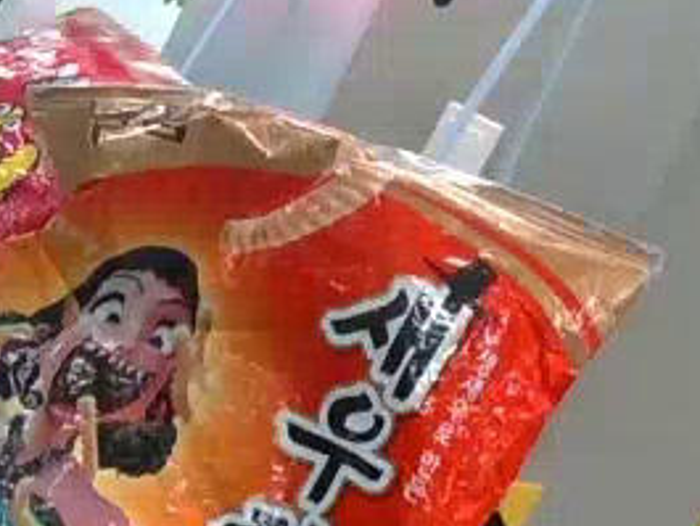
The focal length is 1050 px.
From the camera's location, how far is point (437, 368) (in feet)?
0.753

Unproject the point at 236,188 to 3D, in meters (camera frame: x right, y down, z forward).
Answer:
(-0.027, -0.017, 0.254)

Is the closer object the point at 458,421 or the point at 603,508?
the point at 458,421

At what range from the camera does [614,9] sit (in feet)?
4.877

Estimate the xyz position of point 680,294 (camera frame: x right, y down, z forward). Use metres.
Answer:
(0.475, 0.046, 1.480)

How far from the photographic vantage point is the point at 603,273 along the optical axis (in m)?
0.243

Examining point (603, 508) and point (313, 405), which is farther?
point (603, 508)

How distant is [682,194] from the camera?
1.389 meters

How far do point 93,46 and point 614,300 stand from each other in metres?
0.214

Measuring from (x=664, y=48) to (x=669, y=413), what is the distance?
0.560m

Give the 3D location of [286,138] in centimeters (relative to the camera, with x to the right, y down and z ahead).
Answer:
(-1.5, -2.9, 25.3)

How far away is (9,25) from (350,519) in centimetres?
30.5

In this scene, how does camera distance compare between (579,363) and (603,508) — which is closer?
(579,363)

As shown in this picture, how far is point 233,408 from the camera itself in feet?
0.790

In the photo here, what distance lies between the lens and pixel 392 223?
241 mm

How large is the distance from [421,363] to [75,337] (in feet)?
0.289

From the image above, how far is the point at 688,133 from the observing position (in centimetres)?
135.5

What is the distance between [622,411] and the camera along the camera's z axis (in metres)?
1.511

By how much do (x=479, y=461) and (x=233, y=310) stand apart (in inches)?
2.69

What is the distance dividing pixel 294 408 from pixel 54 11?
0.279m

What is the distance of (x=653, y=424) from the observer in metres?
1.583
